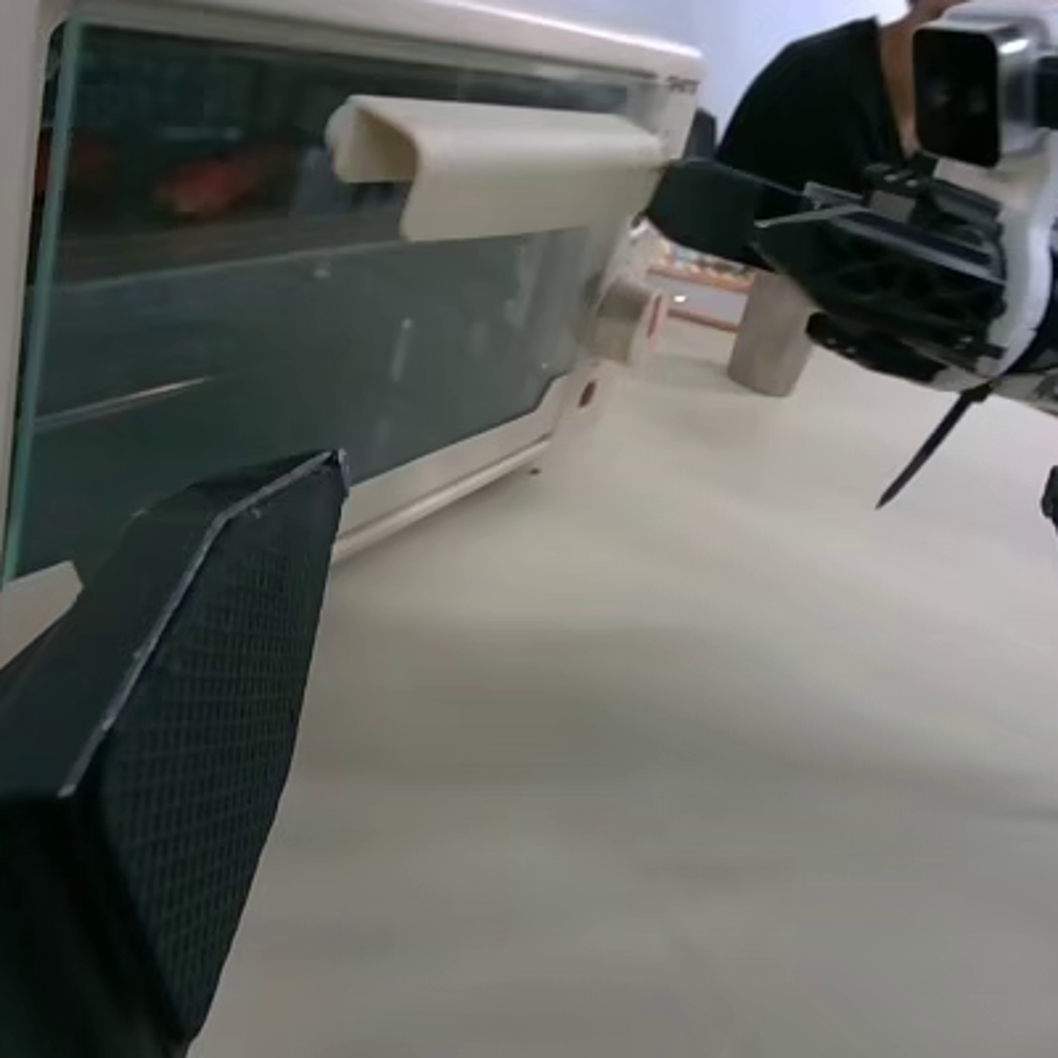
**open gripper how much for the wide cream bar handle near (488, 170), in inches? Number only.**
1.3

